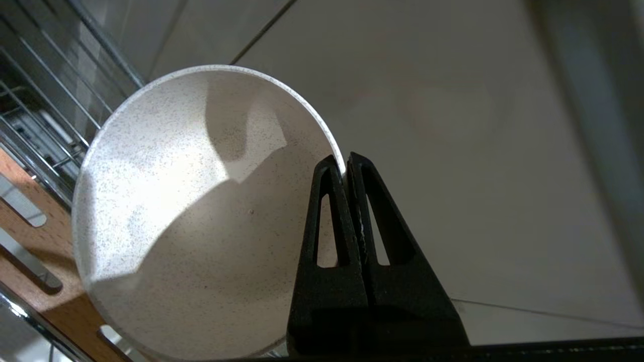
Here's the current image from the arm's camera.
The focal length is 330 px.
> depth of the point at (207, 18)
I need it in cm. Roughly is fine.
28
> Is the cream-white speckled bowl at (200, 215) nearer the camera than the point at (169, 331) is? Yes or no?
no
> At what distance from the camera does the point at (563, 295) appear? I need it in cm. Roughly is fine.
26
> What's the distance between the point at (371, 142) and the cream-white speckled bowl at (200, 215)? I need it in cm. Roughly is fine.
15
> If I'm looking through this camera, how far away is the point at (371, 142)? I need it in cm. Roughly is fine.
28
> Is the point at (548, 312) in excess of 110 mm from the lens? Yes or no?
yes
